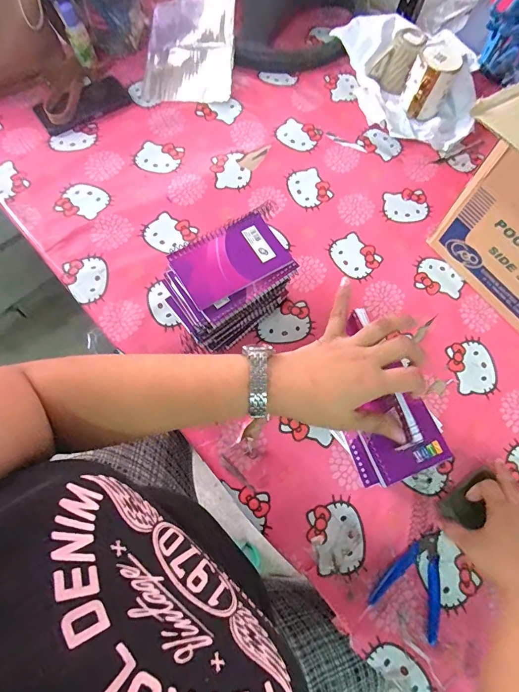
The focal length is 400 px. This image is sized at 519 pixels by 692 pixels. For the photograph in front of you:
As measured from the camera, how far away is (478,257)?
59.6cm

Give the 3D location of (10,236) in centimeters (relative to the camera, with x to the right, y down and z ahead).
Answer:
(-66.3, -29.2, 105.3)

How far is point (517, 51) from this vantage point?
56.7 centimetres

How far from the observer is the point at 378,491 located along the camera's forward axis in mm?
520

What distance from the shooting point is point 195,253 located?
473 mm

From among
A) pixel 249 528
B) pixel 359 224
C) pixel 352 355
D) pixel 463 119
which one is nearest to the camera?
pixel 352 355

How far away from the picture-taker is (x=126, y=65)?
796 mm

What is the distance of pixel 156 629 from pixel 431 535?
1.306 feet

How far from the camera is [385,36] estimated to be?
0.80m

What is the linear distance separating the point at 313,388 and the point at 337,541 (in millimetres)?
272

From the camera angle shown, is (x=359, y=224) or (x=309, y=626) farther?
(x=359, y=224)

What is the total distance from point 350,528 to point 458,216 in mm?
468

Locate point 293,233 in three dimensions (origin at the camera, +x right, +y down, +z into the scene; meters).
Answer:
(0.057, -0.189, 0.664)

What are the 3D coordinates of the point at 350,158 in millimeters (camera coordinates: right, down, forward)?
(167, -344, 723)

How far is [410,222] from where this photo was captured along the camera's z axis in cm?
68.3

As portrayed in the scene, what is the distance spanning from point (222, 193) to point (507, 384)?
547 millimetres

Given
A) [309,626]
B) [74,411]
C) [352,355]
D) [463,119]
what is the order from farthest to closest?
[463,119] > [309,626] > [352,355] > [74,411]

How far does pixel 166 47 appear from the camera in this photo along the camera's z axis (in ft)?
2.66

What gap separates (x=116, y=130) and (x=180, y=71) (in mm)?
260

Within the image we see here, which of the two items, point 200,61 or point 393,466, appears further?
point 200,61

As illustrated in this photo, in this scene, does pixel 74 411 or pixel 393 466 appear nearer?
pixel 74 411

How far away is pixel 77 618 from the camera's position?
20.4cm

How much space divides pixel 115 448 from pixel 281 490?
233 millimetres
